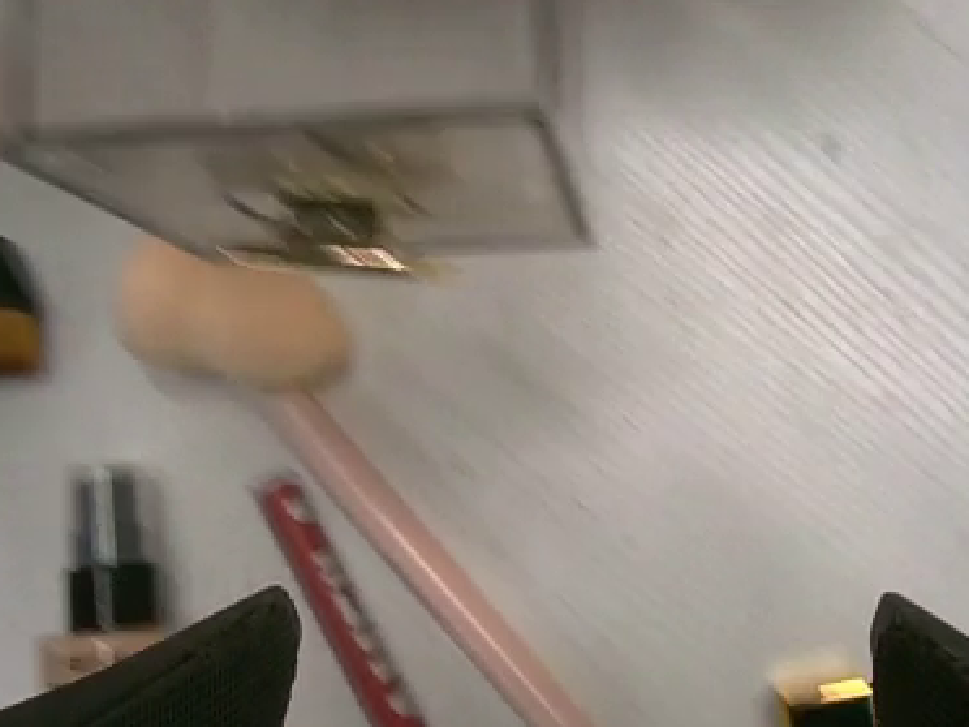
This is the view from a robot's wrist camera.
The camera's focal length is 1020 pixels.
Would you agree or disagree with calling it a mistake to say the beige sponge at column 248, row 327 is right of the gripper from the camera's view?
Answer: Agree.
If the picture stays fixed, which way must the frame move to put the beige sponge in the centre, right or left?
Answer: Left.
